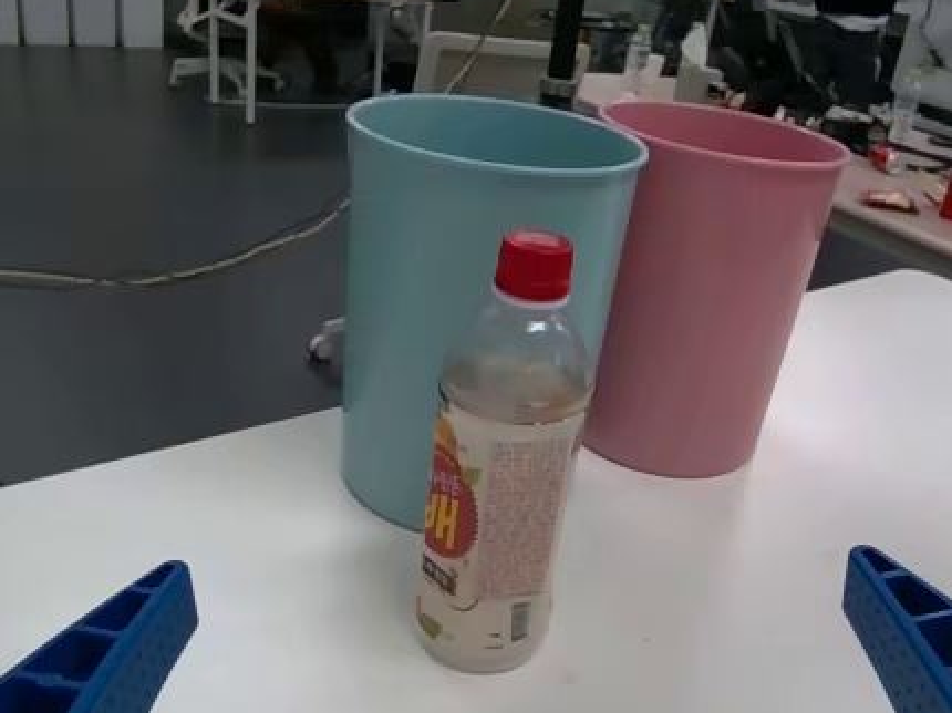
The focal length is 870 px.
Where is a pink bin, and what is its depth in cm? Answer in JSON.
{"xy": [720, 244], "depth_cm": 51.4}
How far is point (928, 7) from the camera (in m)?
6.246
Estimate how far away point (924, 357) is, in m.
0.844
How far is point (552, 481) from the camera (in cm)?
37.8
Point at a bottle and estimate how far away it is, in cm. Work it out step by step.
Pixel: (514, 406)
Endpoints: (434, 437), (569, 462)
Apparent span = √((569 − 434)² + (462 − 437)²) = 137 px
Actual span ≈ 6.0 cm
Depth = focal length × actual span ÷ apparent span = 870 × 6.0 ÷ 137 = 38.1 cm
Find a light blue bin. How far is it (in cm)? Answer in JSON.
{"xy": [430, 200], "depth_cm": 41.5}
